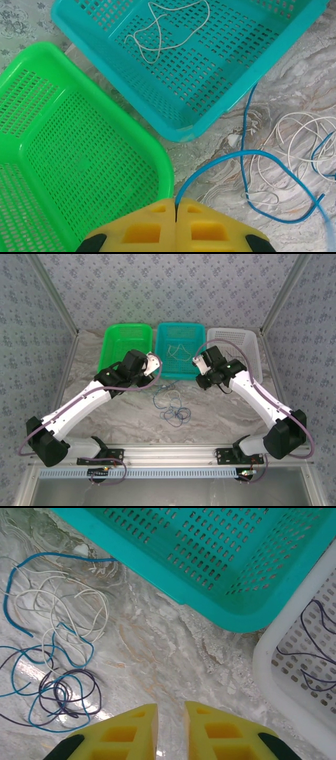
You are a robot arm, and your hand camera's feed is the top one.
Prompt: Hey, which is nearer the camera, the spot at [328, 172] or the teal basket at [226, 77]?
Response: spot at [328, 172]

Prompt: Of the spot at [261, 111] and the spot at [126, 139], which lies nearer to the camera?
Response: spot at [261, 111]

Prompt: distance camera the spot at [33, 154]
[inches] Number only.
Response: 17.5

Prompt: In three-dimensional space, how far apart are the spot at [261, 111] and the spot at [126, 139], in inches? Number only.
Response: 8.4

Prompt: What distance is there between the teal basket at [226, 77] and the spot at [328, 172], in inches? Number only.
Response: 7.1

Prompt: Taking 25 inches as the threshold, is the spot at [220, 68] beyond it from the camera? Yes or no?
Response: No

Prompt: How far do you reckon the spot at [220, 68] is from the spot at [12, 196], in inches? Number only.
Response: 15.7

